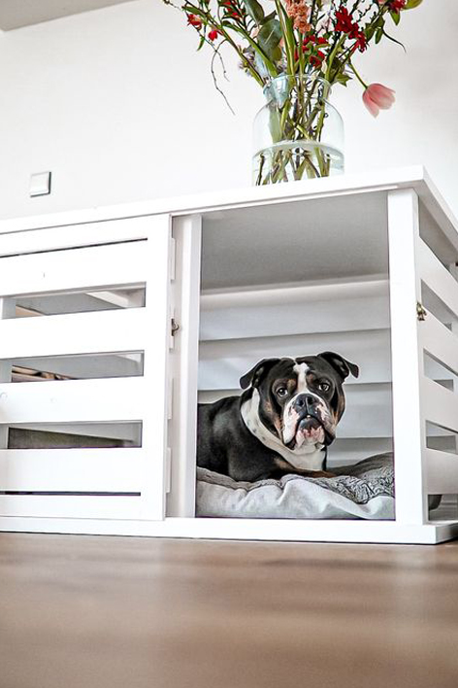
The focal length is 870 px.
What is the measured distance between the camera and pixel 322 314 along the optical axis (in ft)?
6.46

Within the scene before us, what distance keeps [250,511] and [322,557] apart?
42cm

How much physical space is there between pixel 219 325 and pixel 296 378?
1.55 feet

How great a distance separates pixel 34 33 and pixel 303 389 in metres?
1.55

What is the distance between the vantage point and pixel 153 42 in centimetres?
236

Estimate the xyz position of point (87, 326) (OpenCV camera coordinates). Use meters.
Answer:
(-0.25, -0.03, 1.53)

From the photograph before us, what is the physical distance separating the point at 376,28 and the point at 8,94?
4.23ft

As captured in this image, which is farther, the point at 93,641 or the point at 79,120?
the point at 79,120

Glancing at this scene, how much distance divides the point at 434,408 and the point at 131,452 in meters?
0.50

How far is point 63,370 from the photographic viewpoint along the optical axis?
2.20 m

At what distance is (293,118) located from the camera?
164 centimetres

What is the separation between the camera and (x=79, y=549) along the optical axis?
3.56ft

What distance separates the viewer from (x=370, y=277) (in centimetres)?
197

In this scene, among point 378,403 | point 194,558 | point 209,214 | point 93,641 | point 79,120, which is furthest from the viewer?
point 79,120

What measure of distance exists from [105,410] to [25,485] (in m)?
0.20

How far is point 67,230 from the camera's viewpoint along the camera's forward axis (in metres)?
1.60

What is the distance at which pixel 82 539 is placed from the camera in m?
1.28

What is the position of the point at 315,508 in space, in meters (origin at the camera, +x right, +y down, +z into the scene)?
(0.13, 0.25, 1.35)

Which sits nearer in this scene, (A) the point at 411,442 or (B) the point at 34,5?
(A) the point at 411,442

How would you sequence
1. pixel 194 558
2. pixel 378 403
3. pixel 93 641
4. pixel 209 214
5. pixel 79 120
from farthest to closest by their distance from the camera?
pixel 79 120 > pixel 378 403 > pixel 209 214 > pixel 194 558 > pixel 93 641

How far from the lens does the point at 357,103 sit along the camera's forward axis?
2.10 m

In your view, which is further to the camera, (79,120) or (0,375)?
(79,120)

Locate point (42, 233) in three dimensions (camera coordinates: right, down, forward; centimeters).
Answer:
(-35, -21, 163)
